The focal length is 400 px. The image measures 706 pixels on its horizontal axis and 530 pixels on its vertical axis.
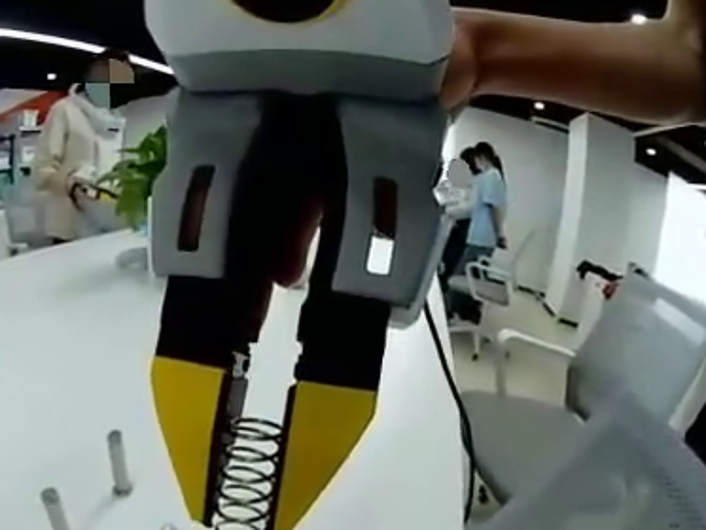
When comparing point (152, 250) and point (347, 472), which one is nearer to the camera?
point (152, 250)

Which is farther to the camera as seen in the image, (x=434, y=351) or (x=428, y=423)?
(x=434, y=351)

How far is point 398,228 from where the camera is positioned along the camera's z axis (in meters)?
0.105

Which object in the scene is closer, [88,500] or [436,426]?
[88,500]

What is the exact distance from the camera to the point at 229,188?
0.345 ft

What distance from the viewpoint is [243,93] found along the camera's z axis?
0.110 metres

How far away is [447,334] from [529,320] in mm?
3696

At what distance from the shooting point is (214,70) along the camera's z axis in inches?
3.93

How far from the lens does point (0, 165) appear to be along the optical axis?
333.8 cm

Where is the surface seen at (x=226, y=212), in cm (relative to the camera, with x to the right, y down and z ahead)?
(-3.3, -1.5, 10.3)

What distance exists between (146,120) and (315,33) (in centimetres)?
683.5

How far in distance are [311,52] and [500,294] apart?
9.558 feet

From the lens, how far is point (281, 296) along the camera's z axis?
2.614ft

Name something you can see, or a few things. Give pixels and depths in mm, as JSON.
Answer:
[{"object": "steel spring", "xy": [245, 498], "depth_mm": 90}]

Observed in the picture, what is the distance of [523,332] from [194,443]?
3.874 metres

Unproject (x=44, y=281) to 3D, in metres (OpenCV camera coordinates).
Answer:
(-0.676, 0.002, 0.702)

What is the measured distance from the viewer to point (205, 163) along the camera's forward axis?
10.6cm

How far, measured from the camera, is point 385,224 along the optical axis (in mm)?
105
